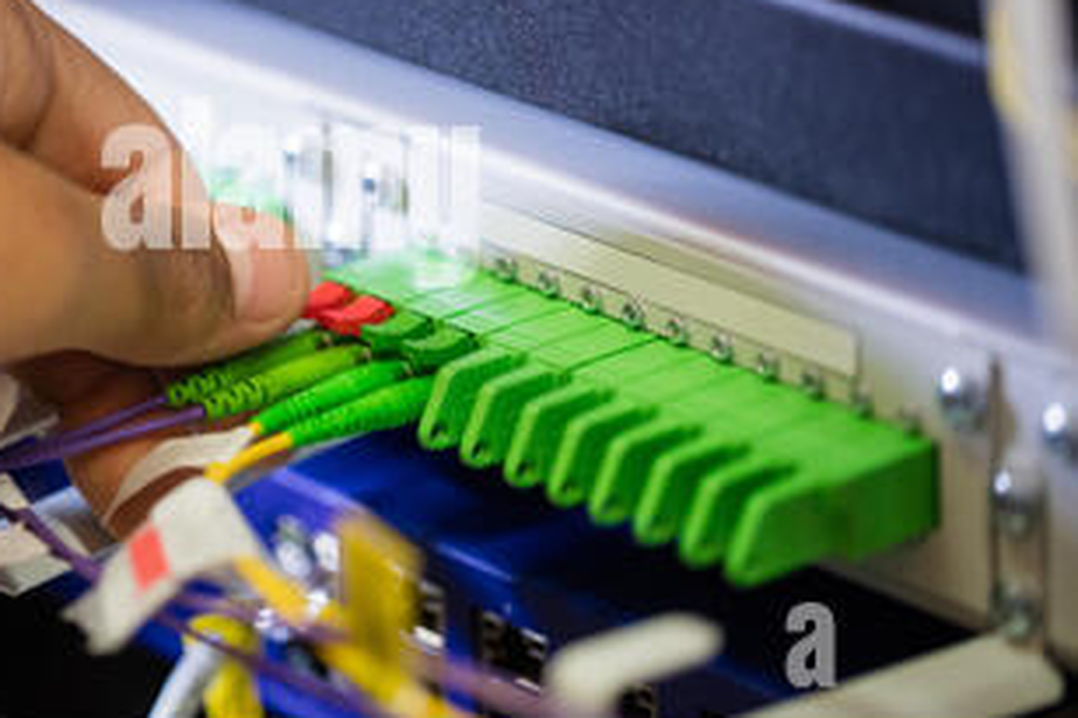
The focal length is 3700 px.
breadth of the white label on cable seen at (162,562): 0.011 m
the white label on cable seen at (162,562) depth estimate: 0.565 m
